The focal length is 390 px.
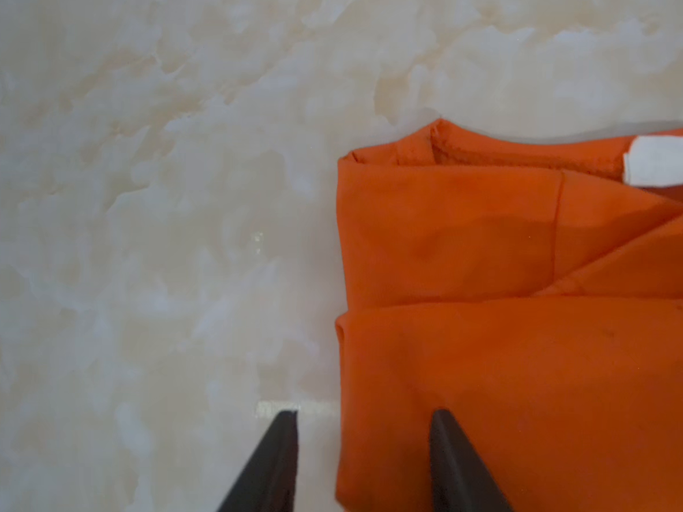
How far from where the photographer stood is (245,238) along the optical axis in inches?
7.20

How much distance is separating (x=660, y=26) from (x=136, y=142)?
0.777 feet

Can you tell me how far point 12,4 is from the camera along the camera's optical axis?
0.696ft

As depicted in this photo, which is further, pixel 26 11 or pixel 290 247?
pixel 26 11

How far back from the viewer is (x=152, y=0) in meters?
0.192

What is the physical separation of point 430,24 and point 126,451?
231mm

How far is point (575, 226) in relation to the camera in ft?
0.459

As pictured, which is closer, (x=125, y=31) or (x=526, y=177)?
(x=526, y=177)

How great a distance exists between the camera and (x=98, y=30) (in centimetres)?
20.0

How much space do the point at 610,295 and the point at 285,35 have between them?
169 millimetres

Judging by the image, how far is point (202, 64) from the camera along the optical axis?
0.610 feet

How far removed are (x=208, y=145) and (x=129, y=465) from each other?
0.478 ft

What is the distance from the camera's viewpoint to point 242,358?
0.184 meters

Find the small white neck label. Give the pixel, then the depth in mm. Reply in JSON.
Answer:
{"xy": [663, 168], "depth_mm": 133}

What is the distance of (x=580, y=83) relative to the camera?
0.146 m

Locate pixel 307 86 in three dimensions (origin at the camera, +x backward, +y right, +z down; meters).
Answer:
(-0.174, -0.015, -0.073)

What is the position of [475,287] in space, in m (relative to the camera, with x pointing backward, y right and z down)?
(-0.144, 0.051, 0.010)

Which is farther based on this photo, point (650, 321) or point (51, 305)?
point (51, 305)
